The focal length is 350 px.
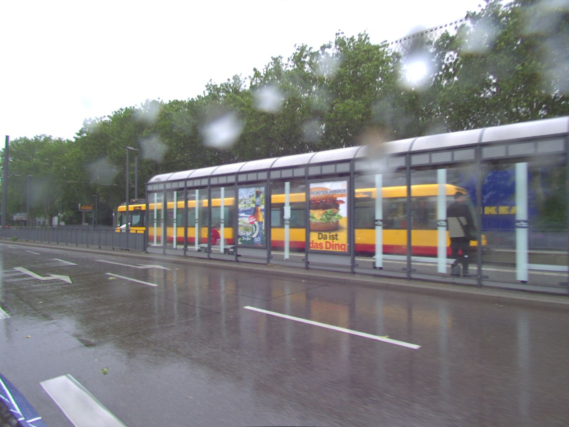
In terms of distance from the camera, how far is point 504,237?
6.57 meters

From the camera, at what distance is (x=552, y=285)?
662 cm

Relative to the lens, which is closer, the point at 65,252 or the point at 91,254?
the point at 91,254

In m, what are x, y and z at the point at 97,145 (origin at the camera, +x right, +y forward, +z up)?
(-25.67, 48.91, 9.07)

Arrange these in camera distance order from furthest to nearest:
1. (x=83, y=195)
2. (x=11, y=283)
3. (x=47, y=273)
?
(x=83, y=195) > (x=47, y=273) > (x=11, y=283)

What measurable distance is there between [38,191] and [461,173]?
85.5m

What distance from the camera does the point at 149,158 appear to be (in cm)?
4621

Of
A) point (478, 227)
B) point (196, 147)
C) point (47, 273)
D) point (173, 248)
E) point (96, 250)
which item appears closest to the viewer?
point (478, 227)

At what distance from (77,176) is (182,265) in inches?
2312

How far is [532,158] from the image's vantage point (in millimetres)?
7730

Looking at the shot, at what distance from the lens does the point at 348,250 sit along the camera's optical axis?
339 inches

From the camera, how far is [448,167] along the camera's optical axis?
8.68 meters

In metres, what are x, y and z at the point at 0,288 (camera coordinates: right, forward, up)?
(-6.55, 8.22, -1.67)

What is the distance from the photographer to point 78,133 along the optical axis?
49.0 m

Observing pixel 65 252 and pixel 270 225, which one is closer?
pixel 270 225

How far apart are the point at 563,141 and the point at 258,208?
7157mm

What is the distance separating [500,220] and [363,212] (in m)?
2.86

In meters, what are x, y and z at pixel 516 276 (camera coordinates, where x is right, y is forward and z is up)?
(5.13, 7.82, -1.35)

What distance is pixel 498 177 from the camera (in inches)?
260

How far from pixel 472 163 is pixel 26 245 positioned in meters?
26.0

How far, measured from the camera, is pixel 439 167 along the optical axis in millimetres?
9003

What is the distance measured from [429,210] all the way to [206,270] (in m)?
8.76
